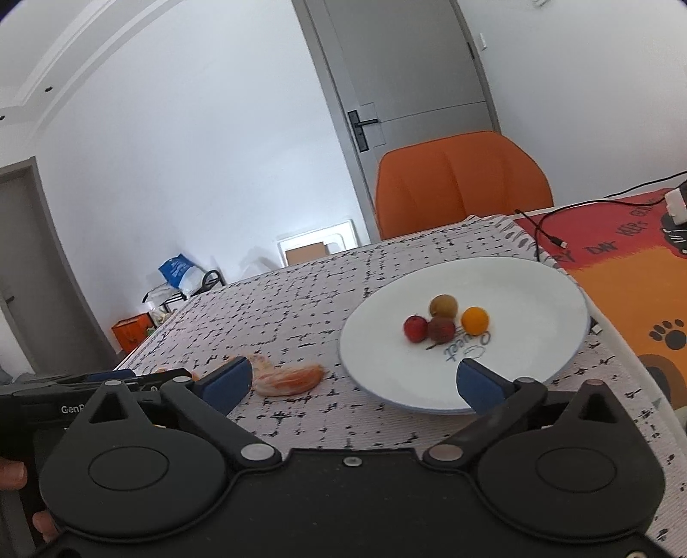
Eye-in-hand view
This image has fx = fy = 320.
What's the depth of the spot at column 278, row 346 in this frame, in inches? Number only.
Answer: 14.2
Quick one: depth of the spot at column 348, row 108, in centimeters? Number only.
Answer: 155.0
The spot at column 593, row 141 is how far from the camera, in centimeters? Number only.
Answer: 73.5
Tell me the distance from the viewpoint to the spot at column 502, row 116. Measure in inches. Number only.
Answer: 55.3
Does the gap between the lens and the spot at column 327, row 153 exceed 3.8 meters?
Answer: No
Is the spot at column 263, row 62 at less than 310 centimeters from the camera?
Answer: Yes
